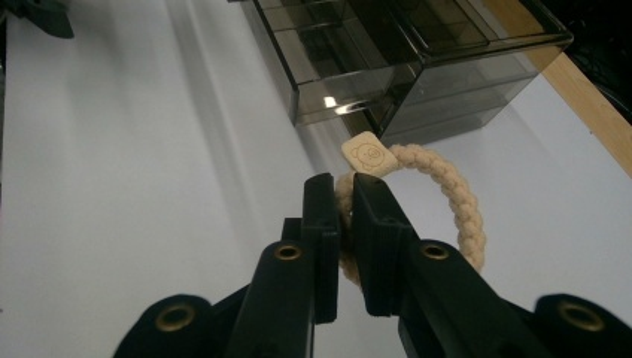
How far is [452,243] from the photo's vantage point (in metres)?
0.25

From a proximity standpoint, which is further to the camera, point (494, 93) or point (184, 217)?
point (494, 93)

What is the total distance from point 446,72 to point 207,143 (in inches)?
6.86

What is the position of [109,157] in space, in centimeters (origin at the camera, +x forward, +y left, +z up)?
(23.0, 14.7, 1.5)

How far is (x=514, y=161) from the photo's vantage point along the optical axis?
0.30 meters

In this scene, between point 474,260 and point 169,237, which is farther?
point 169,237

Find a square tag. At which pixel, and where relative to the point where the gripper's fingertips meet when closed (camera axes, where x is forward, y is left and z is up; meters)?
(368,155), offset (-0.019, -0.006, 0.013)

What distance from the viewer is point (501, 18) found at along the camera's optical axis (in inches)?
9.95

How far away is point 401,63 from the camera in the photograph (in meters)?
0.18

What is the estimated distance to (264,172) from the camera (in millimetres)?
246

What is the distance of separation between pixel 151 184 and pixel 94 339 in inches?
3.86

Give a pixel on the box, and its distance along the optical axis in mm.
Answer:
(388, 67), 182 mm

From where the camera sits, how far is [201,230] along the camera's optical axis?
0.713 feet

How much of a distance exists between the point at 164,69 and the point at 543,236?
34.7 cm

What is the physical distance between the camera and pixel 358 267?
8.4 cm

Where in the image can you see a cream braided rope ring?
[456,203]

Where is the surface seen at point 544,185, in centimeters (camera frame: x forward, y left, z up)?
(29.2, -20.8, -0.6)

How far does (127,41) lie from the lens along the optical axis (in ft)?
0.93

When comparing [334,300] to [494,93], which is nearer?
[334,300]

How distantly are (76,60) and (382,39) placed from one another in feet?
0.81
